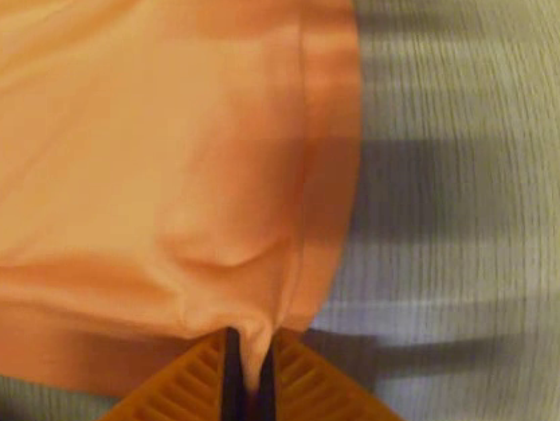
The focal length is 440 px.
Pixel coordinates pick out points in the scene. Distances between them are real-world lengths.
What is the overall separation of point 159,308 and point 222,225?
0.04 metres

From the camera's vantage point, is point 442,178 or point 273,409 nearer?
point 273,409

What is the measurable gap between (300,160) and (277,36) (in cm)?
5.7

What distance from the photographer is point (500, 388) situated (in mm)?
131

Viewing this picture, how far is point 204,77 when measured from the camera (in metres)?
0.15

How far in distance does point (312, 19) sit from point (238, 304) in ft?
0.41

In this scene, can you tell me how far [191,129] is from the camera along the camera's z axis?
151 millimetres

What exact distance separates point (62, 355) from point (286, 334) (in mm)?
90

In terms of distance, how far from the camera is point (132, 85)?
0.516ft

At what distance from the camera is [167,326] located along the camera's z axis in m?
0.14

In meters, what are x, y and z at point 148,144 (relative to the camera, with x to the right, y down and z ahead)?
(-0.049, -0.027, 0.152)

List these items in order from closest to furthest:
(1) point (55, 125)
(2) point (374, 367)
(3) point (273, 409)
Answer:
(3) point (273, 409) < (2) point (374, 367) < (1) point (55, 125)

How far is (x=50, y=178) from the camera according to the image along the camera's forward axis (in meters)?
0.15

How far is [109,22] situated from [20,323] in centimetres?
15.3

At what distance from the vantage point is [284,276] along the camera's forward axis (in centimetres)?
14.3

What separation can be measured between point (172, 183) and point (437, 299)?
0.339 ft

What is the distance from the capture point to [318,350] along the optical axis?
142 millimetres

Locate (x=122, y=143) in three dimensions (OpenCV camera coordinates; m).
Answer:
(-0.060, -0.028, 0.154)

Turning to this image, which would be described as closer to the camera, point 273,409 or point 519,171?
point 273,409

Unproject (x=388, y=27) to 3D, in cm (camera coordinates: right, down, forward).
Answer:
(4.6, -8.3, 15.8)

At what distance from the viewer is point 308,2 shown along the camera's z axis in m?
0.16

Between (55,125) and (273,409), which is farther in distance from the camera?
(55,125)

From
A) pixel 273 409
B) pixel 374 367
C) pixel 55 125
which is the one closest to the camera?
pixel 273 409
